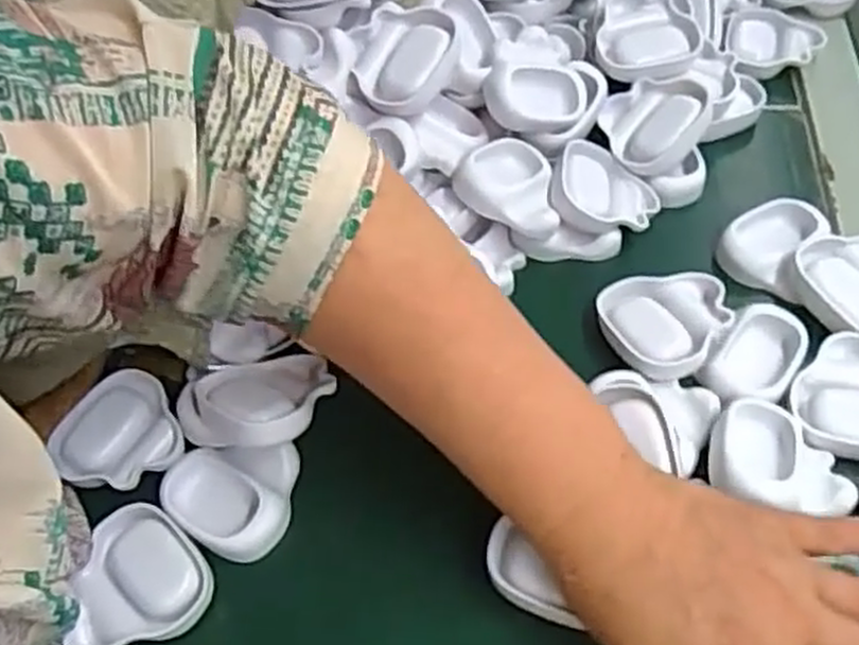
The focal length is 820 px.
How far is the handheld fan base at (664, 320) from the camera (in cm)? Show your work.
Opposite edges: (596, 317), (734, 317)
Real size: about 7.0 cm
Size in the image = 734 - 596 = 138 px
Distance = focal length * real size / size in the image = 820 * 7.0 / 138 = 41.6 cm
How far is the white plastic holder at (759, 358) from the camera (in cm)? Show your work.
Opposite edges: (785, 309), (724, 402)
Real size: about 5.6 cm
Size in the image = sqrt((785 - 724)^2 + (402 - 309)^2) = 111 px
Distance = focal length * real size / size in the image = 820 * 5.6 / 111 = 41.4 cm
